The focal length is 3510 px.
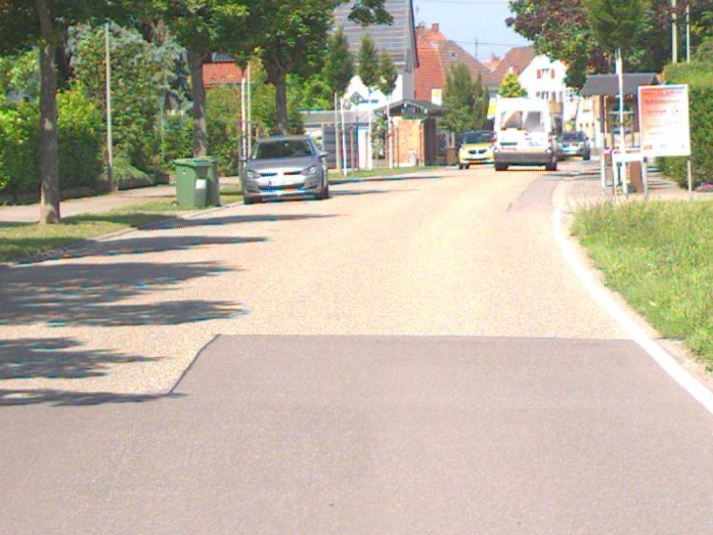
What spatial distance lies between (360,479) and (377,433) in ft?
7.09

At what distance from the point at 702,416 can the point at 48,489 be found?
15.7ft

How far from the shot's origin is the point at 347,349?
76.2ft

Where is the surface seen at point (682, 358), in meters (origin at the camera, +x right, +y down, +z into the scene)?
(2.11, 0.58, 22.62)

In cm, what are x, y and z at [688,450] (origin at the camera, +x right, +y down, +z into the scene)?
(153, 84, 1609)

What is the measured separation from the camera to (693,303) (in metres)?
27.3

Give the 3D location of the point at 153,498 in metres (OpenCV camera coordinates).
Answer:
(-0.81, 0.91, 14.02)

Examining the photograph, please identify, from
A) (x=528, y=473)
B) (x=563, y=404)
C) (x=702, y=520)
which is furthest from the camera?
(x=563, y=404)

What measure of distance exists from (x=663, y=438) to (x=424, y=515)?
342 centimetres

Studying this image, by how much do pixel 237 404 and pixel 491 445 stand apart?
2732 mm

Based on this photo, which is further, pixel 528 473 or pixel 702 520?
pixel 528 473

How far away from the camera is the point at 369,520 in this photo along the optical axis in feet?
43.6

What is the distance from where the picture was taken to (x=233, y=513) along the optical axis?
13552 millimetres

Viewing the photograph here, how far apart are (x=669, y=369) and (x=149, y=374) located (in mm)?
3171

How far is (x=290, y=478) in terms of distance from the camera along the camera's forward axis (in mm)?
14869

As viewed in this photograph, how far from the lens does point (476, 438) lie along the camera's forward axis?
54.6ft

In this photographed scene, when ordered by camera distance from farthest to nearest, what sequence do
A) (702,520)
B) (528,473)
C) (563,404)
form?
(563,404) → (528,473) → (702,520)

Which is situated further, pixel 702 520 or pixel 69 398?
pixel 69 398

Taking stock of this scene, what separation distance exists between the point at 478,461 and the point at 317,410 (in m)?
2.90

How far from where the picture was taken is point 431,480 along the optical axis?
14.8 meters

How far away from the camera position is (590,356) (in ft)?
74.7

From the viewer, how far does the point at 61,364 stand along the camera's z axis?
73.2 feet
